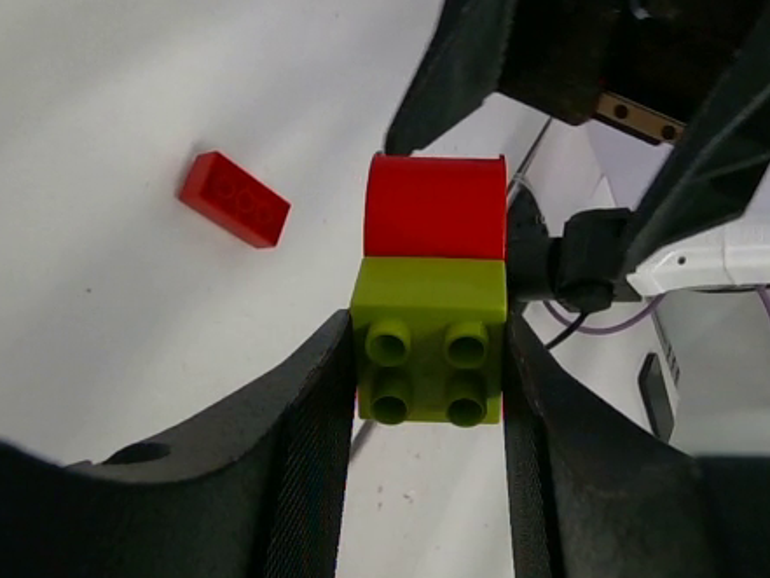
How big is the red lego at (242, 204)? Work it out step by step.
Real size ≈ 6.6 cm
Endpoints: (191, 171), (282, 230)
Size in pixels = √((282 - 191)² + (230 - 171)²) = 108 px
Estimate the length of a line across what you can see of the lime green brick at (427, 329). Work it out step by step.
Real size ≈ 3.4 cm
Endpoints: (425, 419), (430, 258)
Size in pixels = √((430 - 425)² + (419 - 258)²) = 161 px
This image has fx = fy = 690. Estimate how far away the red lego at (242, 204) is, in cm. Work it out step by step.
Distance = focal length · real size / size in pixels = 690 · 6.6 / 108 = 42.2 cm
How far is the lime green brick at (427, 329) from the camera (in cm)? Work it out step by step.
Distance = focal length · real size / size in pixels = 690 · 3.4 / 161 = 14.6 cm
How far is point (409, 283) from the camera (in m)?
0.141
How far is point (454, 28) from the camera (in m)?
0.222
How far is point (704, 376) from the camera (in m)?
1.233
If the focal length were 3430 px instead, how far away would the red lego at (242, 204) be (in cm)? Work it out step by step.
Distance = focal length · real size / size in pixels = 3430 · 6.6 / 108 = 209.6 cm
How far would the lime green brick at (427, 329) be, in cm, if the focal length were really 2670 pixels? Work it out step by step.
Distance = focal length · real size / size in pixels = 2670 · 3.4 / 161 = 56.4 cm
